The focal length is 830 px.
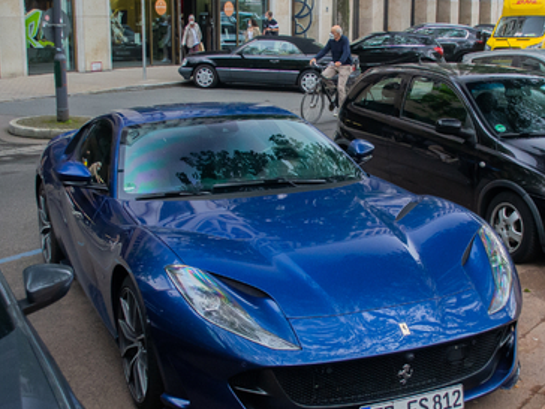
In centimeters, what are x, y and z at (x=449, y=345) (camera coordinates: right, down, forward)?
(80, 64, 369)

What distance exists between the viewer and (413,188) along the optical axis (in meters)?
8.04

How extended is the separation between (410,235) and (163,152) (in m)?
1.68

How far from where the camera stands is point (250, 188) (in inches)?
193

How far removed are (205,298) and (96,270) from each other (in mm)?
1291

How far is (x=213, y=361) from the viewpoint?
3573 millimetres

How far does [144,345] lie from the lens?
4.01 meters

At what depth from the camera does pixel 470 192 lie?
7.24m

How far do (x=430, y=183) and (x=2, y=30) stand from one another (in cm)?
1722

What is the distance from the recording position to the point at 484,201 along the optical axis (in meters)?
7.16

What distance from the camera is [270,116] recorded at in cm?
559

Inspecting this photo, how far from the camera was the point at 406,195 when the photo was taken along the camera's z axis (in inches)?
197

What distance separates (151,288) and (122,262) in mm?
432

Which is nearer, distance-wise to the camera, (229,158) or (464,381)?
(464,381)

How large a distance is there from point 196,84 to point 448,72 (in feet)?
48.5

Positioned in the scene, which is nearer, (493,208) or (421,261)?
(421,261)

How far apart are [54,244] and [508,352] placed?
148 inches

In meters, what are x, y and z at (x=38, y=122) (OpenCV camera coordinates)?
(-3.98, -1.40, 14.49)

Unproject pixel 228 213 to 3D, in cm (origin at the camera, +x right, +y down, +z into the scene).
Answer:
(-24, 5, 449)

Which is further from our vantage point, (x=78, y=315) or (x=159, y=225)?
(x=78, y=315)

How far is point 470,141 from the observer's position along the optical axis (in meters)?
7.27

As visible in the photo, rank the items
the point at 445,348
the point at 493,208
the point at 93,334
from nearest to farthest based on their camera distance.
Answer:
the point at 445,348, the point at 93,334, the point at 493,208

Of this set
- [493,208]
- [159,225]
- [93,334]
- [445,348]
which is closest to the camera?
[445,348]
